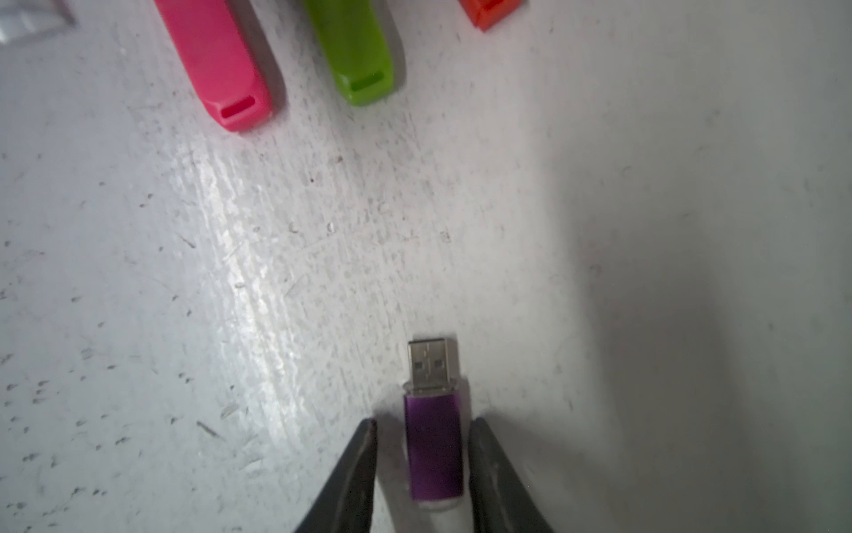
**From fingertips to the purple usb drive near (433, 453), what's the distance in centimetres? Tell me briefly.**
About 0.6 centimetres from the purple usb drive near (433, 453).

